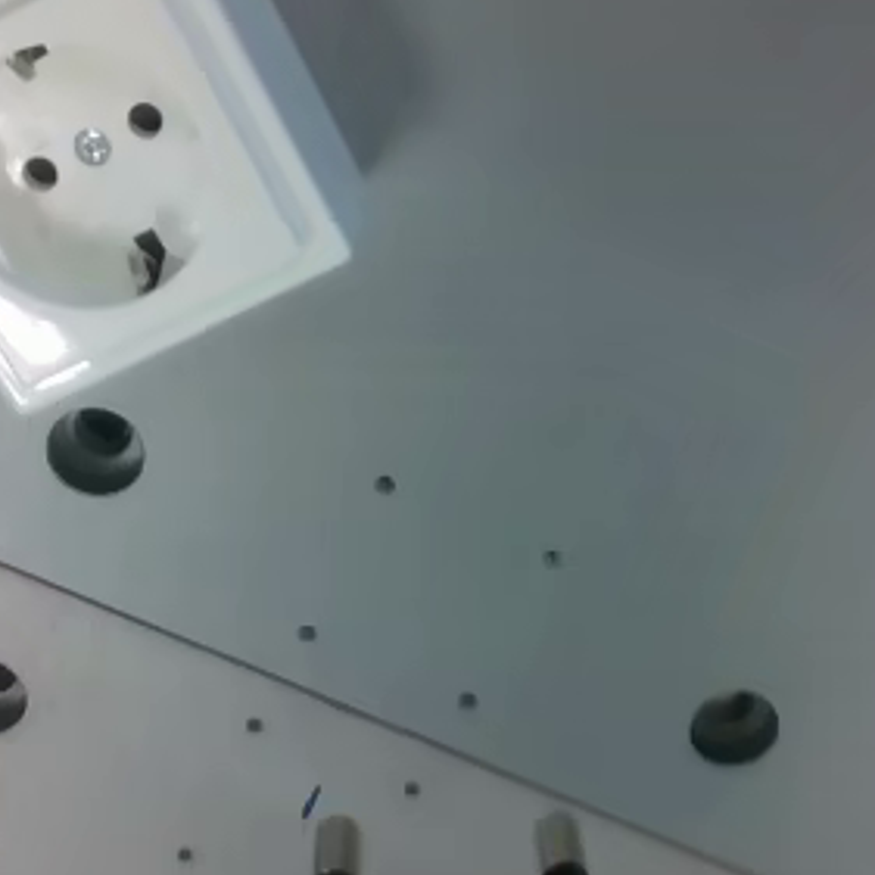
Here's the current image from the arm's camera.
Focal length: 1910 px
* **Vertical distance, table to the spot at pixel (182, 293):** 51 mm
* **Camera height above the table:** 329 mm
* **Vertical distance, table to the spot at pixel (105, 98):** 34 mm
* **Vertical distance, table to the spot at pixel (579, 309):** 0 mm
